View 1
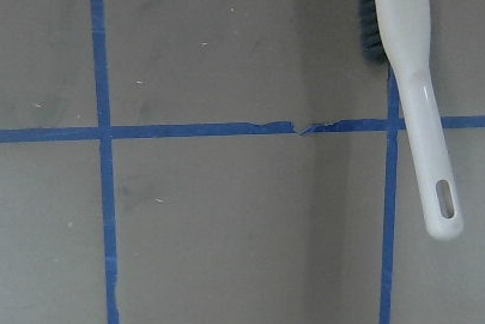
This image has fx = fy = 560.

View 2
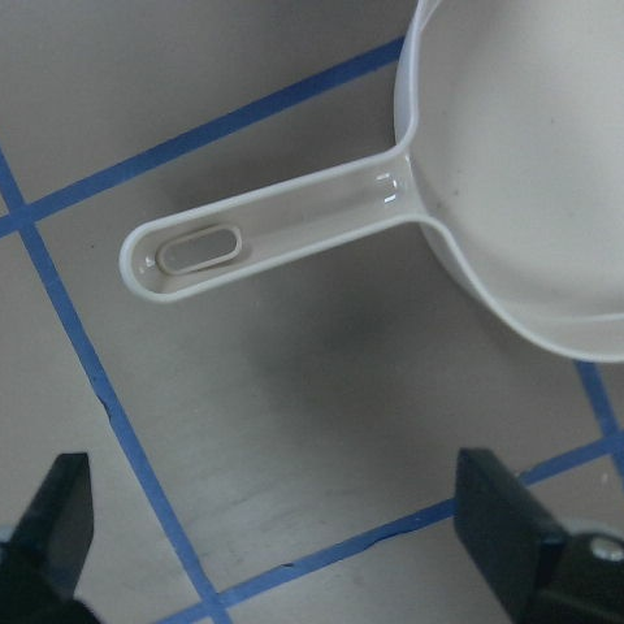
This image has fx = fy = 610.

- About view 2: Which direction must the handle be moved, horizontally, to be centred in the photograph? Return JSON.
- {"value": "right"}
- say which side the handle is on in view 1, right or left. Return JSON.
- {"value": "right"}
